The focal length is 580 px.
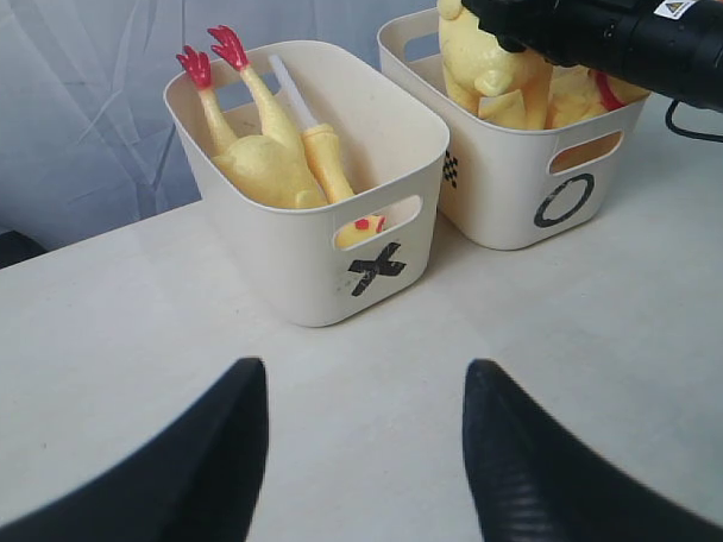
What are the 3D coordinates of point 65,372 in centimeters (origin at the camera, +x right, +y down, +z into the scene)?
(-24.4, 8.4, 49.4)

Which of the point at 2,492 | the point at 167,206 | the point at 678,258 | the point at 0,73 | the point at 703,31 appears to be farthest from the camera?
the point at 167,206

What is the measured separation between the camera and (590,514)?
0.224ft

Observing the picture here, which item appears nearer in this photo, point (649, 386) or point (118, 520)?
point (118, 520)

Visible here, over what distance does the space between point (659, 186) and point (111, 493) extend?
68.1 centimetres

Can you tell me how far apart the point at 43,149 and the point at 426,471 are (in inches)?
22.92

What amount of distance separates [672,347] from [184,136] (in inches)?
17.27

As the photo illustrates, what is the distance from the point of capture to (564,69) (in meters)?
0.504

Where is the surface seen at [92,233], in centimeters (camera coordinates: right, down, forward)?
(-37.5, -5.3, 82.0)

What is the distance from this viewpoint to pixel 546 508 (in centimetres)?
7.4

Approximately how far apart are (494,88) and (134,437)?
0.384 metres

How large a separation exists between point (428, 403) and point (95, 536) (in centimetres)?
41.5

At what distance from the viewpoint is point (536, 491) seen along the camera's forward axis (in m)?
0.077

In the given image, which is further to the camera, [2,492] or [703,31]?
[2,492]

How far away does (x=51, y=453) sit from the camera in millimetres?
445

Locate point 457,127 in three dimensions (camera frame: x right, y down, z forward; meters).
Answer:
(0.083, -0.124, 0.500)

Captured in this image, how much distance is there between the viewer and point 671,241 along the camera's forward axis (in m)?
0.579

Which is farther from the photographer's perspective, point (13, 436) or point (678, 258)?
point (678, 258)

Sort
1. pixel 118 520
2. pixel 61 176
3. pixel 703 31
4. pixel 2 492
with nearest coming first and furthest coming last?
1. pixel 118 520
2. pixel 703 31
3. pixel 2 492
4. pixel 61 176

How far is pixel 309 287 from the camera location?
1.531 feet

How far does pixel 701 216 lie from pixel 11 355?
26.12 inches

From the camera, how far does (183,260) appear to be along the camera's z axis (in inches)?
22.99

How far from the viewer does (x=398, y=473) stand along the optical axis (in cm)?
42.6
